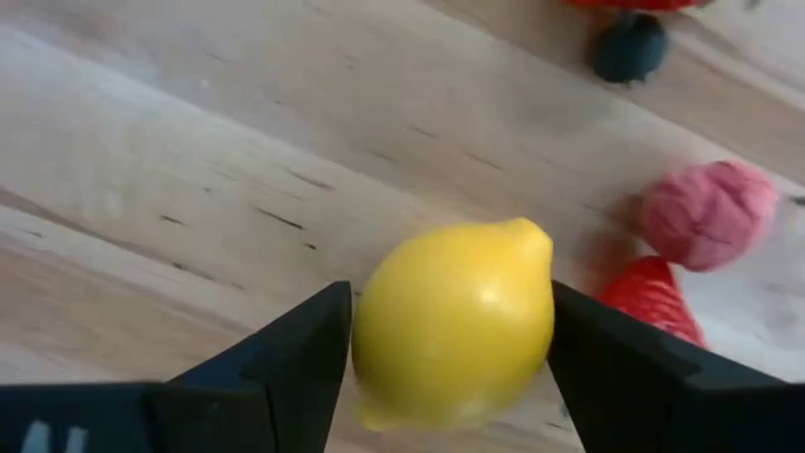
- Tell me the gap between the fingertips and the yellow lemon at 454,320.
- Around 3.3 centimeters
